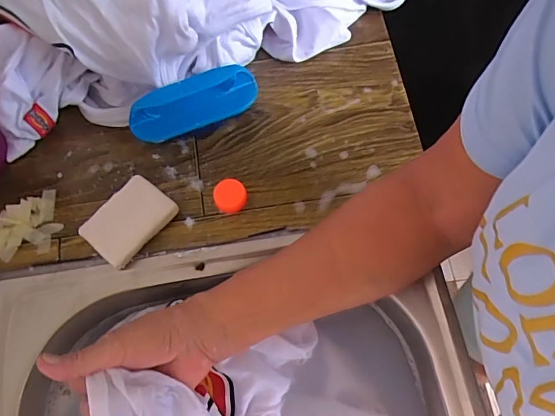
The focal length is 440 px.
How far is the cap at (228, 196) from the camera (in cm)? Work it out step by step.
Opposite edges: (230, 178), (230, 214)
Physical size ≈ 3.4 cm
Size in the image = 214 − 178 = 36 px
Depth = focal length × physical size / size in the image = 440 × 3.4 / 36 = 41.6 cm
